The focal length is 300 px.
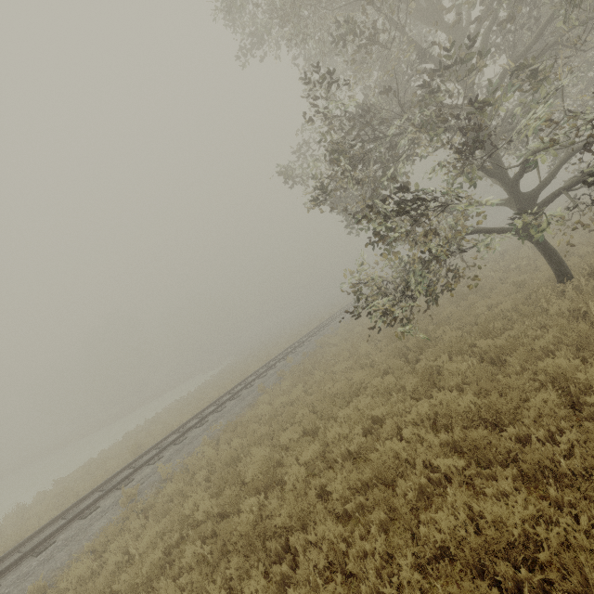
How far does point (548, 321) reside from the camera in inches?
316

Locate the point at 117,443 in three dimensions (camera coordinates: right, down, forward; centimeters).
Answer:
(-1301, 1059, 2152)

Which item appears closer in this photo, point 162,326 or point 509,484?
point 509,484

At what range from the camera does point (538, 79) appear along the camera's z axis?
6336 millimetres

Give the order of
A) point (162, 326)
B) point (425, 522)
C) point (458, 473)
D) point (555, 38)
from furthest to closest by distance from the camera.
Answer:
point (162, 326) > point (555, 38) > point (458, 473) > point (425, 522)

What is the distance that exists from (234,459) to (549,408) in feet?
26.3

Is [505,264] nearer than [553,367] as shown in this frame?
No

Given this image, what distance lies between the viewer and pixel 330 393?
34.8 feet

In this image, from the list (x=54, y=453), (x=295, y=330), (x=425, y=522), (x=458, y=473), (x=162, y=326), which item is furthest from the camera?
(x=162, y=326)

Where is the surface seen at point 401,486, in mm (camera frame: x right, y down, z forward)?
(1719, 3125, 4891)

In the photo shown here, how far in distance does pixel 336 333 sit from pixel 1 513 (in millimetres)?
28909

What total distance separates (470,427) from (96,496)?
13.0 m

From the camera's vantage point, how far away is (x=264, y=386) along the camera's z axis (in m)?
15.0

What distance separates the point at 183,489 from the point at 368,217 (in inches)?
339

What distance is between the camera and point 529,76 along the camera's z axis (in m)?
6.55

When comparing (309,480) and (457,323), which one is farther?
(457,323)

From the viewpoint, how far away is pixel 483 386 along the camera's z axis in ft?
20.4
